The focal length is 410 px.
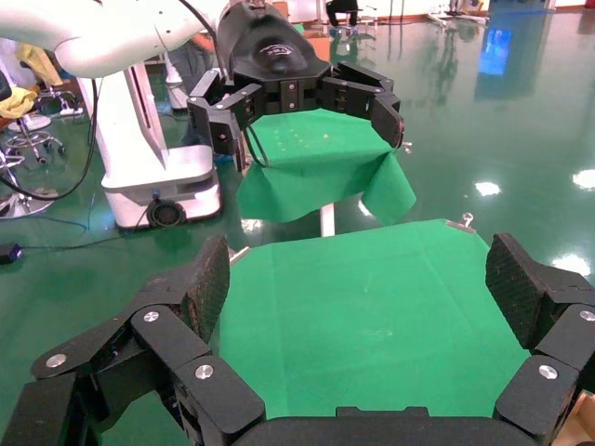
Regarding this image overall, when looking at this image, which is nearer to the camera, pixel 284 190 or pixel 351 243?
pixel 351 243

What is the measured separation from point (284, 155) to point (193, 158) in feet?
2.395

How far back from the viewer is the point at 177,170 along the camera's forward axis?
5.861ft

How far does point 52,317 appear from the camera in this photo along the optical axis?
145.0 cm

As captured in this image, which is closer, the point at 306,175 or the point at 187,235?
the point at 306,175

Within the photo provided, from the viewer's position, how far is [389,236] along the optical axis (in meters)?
0.845

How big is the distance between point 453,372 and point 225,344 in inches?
13.66

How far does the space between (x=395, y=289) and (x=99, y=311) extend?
115.7 centimetres

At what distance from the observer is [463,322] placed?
2.091ft

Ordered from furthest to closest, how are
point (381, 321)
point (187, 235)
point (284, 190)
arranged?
point (187, 235) → point (284, 190) → point (381, 321)

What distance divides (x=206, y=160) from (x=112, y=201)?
1.395 ft

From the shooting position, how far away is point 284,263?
0.797m

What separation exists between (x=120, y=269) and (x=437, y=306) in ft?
4.406

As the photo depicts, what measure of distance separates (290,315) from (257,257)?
175 millimetres

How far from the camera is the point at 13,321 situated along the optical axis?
1443mm

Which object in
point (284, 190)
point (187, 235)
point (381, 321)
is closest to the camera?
point (381, 321)

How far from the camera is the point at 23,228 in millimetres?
1922

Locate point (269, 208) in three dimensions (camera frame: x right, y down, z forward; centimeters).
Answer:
(-8.8, -4.6, 132.1)

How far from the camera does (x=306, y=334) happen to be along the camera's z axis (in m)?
0.647

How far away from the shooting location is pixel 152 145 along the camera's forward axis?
1.675m

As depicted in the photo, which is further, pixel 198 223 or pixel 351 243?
pixel 198 223

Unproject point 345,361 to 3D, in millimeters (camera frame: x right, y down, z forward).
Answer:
(72, 207, 596)

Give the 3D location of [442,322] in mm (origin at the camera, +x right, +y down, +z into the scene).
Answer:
(238, 163, 641)
